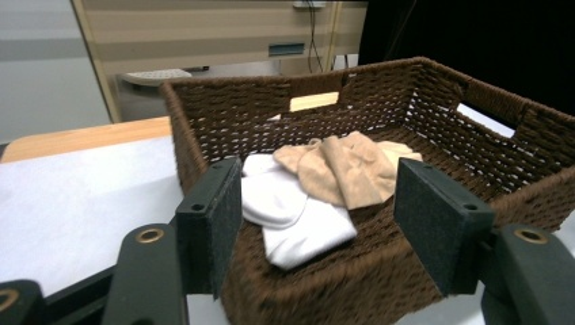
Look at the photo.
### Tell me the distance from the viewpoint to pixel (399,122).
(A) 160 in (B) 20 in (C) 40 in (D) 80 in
B

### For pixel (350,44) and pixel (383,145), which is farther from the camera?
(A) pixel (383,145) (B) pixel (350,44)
B

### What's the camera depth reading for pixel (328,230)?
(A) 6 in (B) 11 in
B

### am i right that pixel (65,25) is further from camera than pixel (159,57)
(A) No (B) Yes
A

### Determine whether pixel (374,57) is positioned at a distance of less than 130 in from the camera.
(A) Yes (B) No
A

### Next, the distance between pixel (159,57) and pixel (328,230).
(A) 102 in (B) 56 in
B

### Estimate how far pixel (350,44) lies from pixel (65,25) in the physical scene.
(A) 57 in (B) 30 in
A

